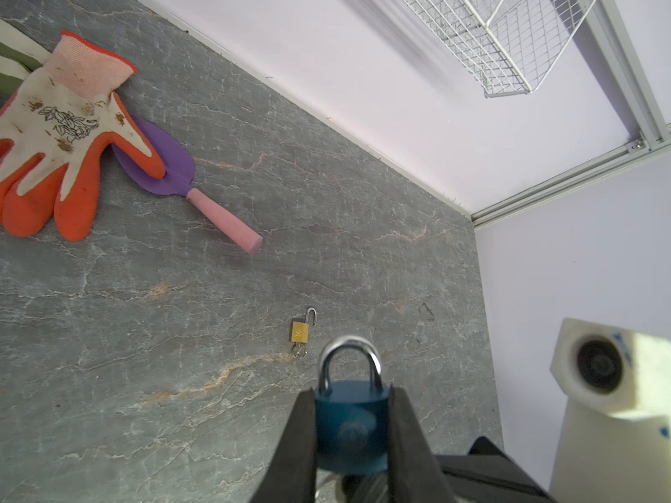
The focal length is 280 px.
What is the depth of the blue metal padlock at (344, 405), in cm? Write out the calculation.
Physical span ~ 2.1 cm
Opposite edges: (315, 405), (387, 405)
Apparent span = 387 - 315 = 72 px
Depth = focal length * physical span / apparent span = 280 * 2.1 / 72 = 8.2 cm
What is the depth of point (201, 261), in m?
0.34
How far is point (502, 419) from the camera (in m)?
0.62
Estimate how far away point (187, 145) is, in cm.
37.6
